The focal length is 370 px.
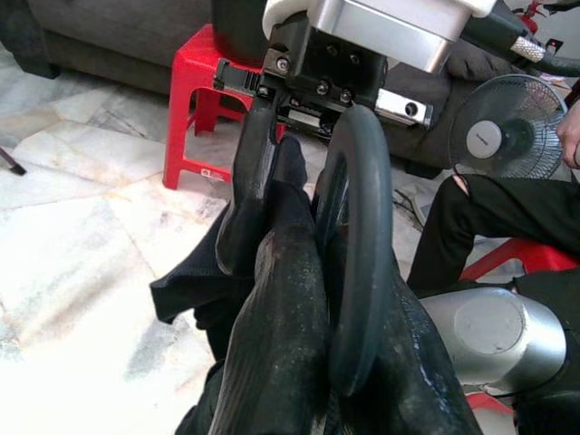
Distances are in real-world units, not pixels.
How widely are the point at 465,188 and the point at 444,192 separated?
44mm

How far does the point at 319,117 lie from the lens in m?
0.15

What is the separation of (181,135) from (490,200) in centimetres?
85.6

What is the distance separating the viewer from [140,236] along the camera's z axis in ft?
3.42

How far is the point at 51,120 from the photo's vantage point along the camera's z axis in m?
1.26

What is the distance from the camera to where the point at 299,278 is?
6.5 centimetres

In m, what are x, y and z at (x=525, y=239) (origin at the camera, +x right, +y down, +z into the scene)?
(0.520, 0.050, 0.815)

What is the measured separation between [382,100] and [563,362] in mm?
260

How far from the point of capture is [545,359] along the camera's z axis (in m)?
0.27

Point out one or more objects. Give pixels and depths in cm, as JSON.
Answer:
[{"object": "fan", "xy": [508, 136], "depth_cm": 101.7}]

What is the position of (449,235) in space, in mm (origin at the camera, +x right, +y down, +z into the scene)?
(353, 40, 828)

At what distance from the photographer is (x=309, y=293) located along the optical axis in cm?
6.3

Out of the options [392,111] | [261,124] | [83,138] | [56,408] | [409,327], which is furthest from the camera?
[83,138]

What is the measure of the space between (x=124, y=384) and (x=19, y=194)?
657 mm

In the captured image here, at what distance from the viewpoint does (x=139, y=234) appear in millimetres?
1045

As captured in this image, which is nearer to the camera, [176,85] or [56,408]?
[56,408]

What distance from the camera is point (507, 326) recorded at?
28.4 cm

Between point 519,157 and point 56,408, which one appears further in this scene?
point 519,157
